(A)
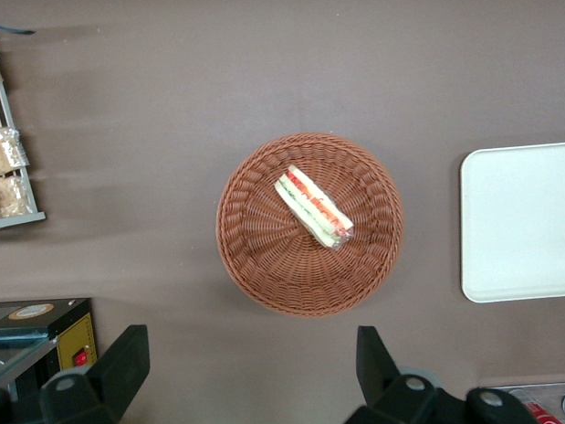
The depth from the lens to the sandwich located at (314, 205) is fifty-two centimetres.
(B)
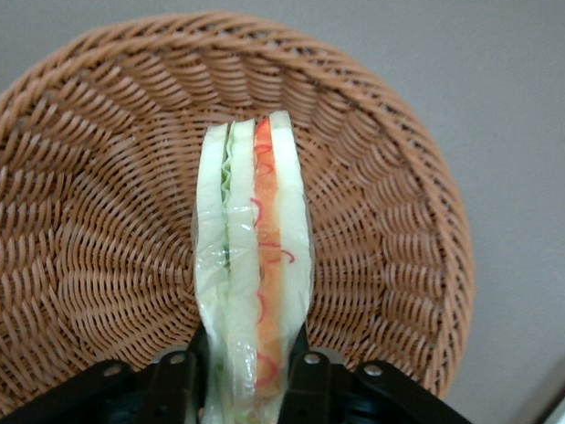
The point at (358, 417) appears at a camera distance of ten centimetres.
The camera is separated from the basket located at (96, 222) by twenty-three centimetres.
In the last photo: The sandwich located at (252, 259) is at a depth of fourteen centimetres.
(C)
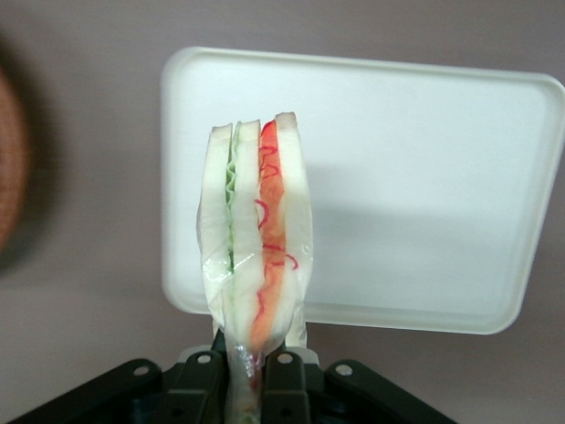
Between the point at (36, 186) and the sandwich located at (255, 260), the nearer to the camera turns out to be the sandwich located at (255, 260).
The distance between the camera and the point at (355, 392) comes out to ten centimetres.
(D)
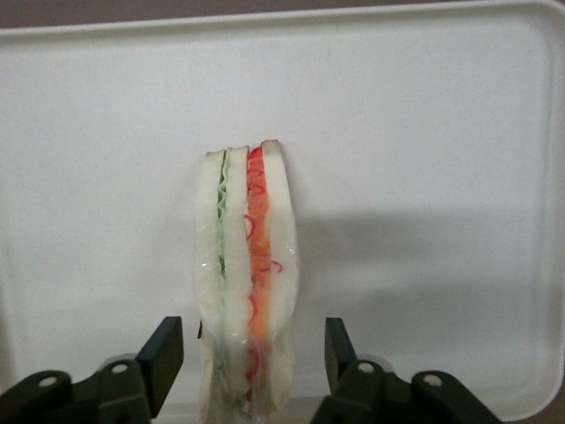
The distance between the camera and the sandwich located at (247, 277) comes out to sixteen centimetres.
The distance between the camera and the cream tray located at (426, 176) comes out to twenty-two centimetres.
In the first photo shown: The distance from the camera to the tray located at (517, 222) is sixty-one centimetres.
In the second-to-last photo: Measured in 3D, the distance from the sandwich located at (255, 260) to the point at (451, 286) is thirty-one centimetres.
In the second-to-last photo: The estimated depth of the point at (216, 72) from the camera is thirty-four centimetres.
